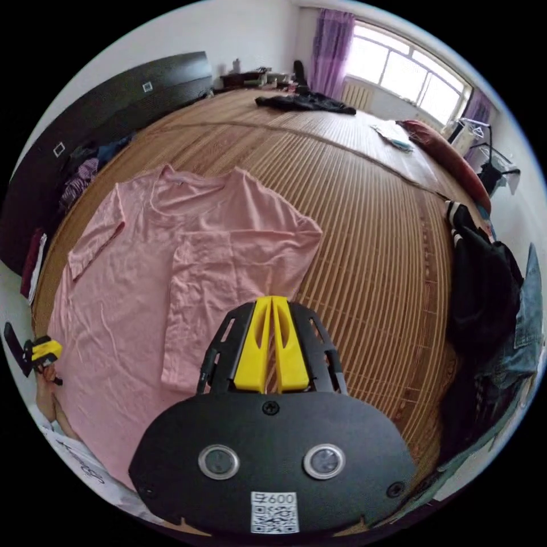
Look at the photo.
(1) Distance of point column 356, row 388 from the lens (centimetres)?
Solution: 30 centimeters.
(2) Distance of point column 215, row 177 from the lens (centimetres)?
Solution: 48 centimeters.
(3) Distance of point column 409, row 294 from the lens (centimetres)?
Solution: 38 centimeters.
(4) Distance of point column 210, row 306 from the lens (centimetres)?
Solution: 35 centimeters.
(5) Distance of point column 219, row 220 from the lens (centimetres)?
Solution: 42 centimeters.
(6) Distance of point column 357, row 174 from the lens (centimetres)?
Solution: 52 centimeters.
